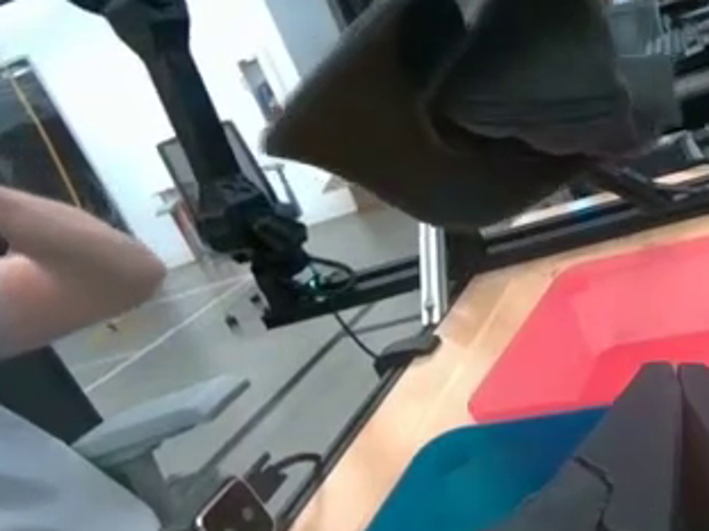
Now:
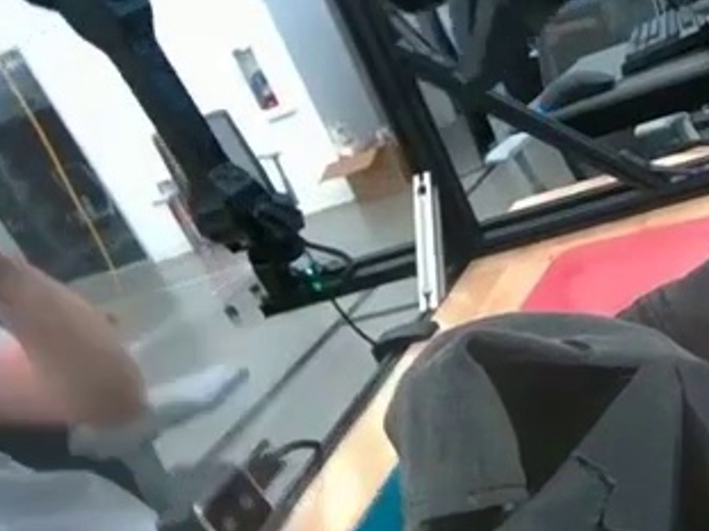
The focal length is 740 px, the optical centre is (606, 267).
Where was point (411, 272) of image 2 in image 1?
[414, 286]
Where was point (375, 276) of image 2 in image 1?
[377, 290]
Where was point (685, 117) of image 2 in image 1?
[687, 135]
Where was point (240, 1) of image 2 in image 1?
[248, 13]
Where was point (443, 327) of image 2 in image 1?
[445, 341]
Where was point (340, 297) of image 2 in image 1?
[342, 310]
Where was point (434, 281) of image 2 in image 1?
[436, 295]
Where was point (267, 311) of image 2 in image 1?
[269, 322]
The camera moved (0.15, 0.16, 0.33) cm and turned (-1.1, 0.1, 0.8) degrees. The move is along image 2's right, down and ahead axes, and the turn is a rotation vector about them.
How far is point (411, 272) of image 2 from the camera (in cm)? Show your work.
Same point in image 1: (414, 286)
Lens distortion: small
With the camera's turn undone = (414, 286) rotated by (1.1, -0.1, -0.8) degrees = (413, 274)
Parallax in x = 413 − 411 = 2 px, too small to triangulate
Estimated depth ≈ 83.1 cm
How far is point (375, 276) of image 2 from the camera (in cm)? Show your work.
Same point in image 1: (377, 290)
Lens distortion: small
With the camera's turn undone = (377, 290) rotated by (1.1, -0.1, -0.8) degrees = (376, 279)
Parallax in y = 279 − 276 = 3 px, too small to triangulate
Estimated depth ≈ 85.0 cm
